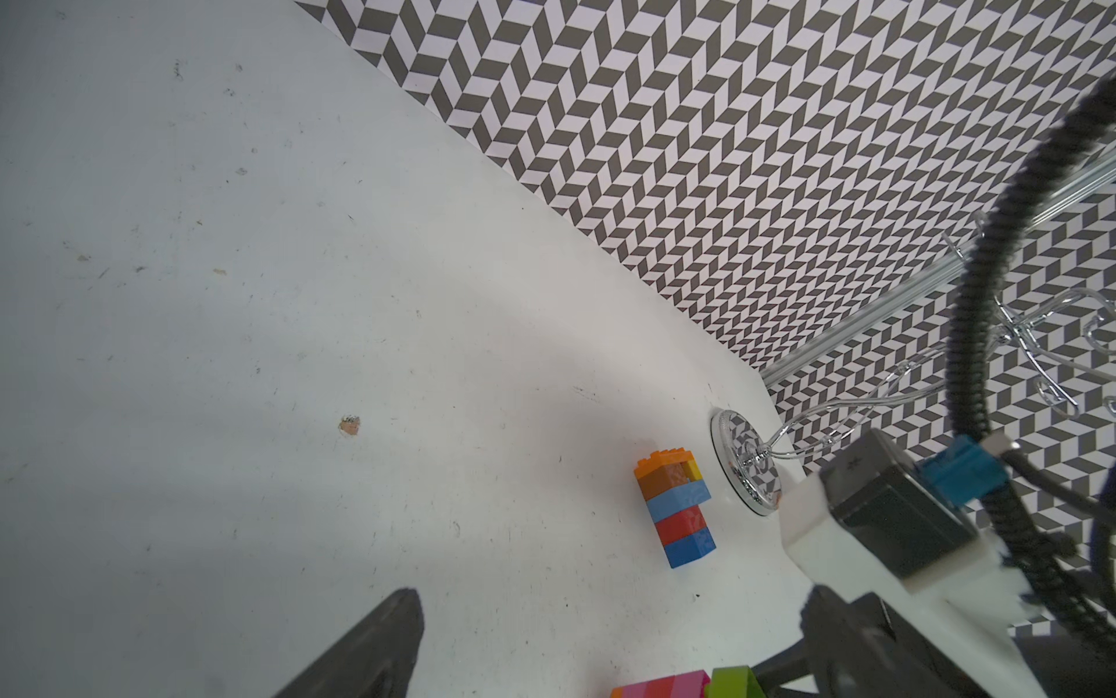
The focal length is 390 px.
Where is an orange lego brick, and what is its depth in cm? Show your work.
Location: (668, 476)
Edge pixels: (640, 489), (685, 470)
Apparent size = √((685 − 640)² + (489 − 470)²) = 49 px
Real size ≈ 4.5 cm
Distance = focal length × real size ÷ apparent size = 390 × 4.5 ÷ 49 = 35.8 cm
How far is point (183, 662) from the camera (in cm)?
13.2
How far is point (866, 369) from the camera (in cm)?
83.9
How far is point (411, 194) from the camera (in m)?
0.34
